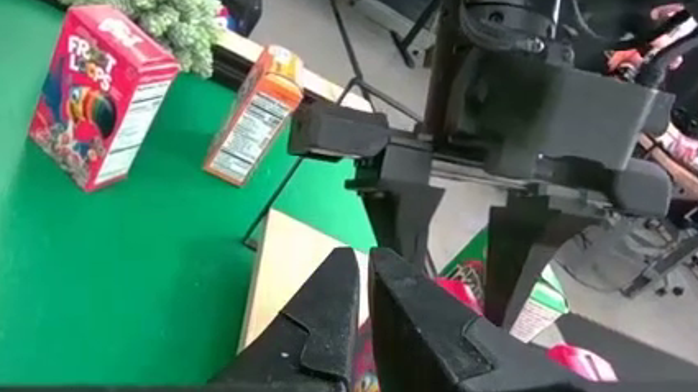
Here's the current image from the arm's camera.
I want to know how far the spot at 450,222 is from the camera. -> 277.2 centimetres
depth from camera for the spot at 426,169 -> 23.9 centimetres
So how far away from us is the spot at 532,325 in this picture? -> 35.1 centimetres
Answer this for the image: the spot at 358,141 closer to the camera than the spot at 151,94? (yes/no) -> yes
